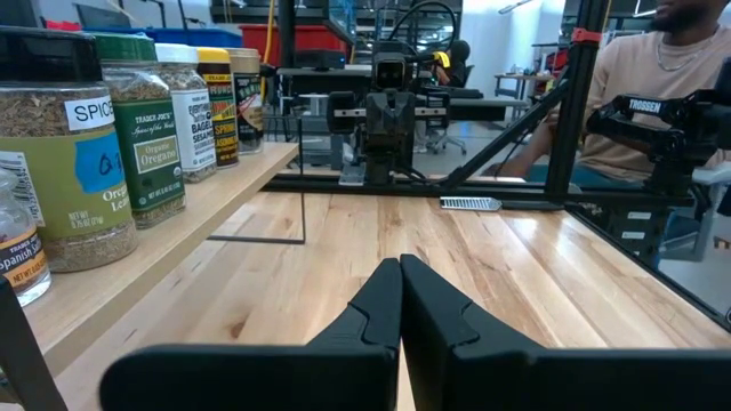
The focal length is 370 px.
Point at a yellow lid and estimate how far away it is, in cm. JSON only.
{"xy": [211, 55], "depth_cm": 32.4}
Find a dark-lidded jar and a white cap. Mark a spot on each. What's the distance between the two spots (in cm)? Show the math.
Dark-lidded jar: pixel (138, 87), depth ≈ 20.5 cm
White cap: pixel (174, 53), depth ≈ 27.6 cm
Gap in the image plane ≈ 5.3 cm
Depth gap = 27.6 − 20.5 = 7.1 cm
Total distance = √(gap in the image plane² + depth gap²) = √(5.3² + 7.1²) = 8.9 cm
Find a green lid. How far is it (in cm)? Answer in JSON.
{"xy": [130, 47], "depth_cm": 19.8}
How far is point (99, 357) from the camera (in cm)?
32.2
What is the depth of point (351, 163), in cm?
87.0
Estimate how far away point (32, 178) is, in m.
0.157
